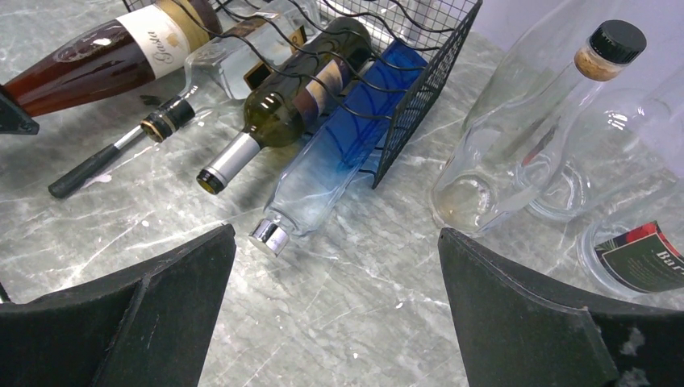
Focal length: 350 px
Gripper yanks the black handle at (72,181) sideways, camera view: which way does it go, right or left?
Answer: right
If the picture loses rows of pixels from its top, does the black handle outlast the wine bottle at (136,47)?
Answer: yes
Swiping the black handle toward the gripper: right or left, from the camera's view?
Answer: right
